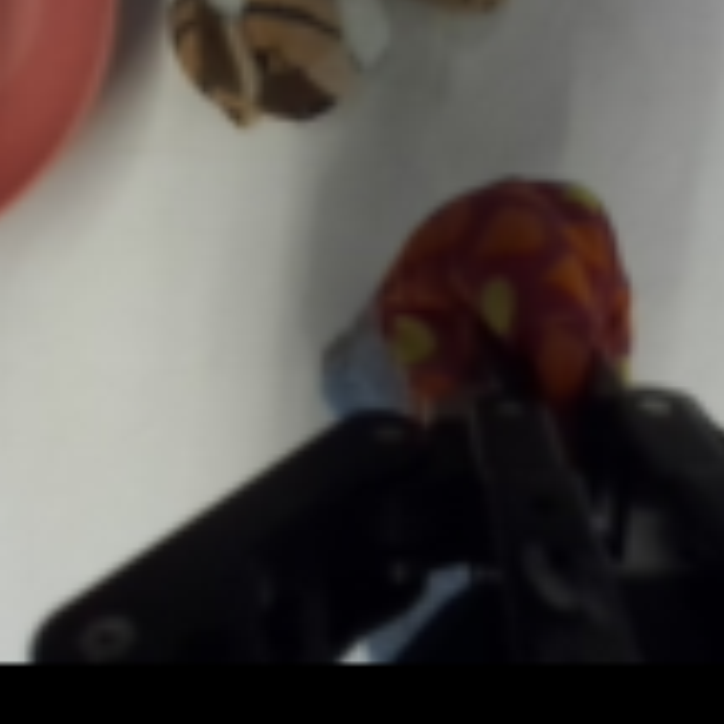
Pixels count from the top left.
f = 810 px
**Estimate the real-world distance between the red ball at (506,298) and the point at (398,43).**
16.4 cm

**distance camera the point at (124,418)**
31.7 cm

**How far from the camera would you say the red ball at (506,298) is?**
14.3 cm

**Which has the larger depth value, the point at (150,586) or the point at (83,472)?**
the point at (83,472)

**What's the camera's distance to the point at (398,43)?**
27.2 cm

**How distant is the point at (50,251) from the point at (720,217)?**
24.6 cm

**Depth estimate for the point at (720,217), please.**
29.1 cm

